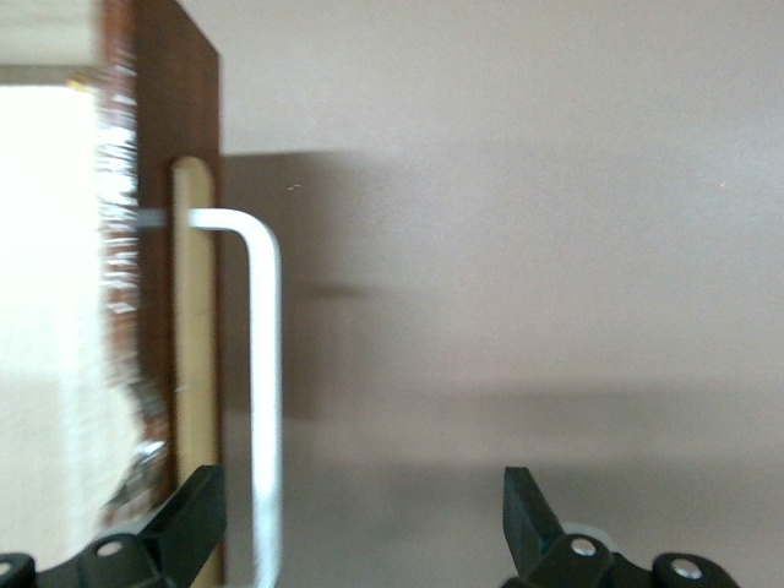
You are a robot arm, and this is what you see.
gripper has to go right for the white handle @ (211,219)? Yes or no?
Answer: No.
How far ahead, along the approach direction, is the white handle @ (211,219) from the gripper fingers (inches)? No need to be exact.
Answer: 1 inch.
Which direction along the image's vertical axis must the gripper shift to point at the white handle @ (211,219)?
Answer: Up.
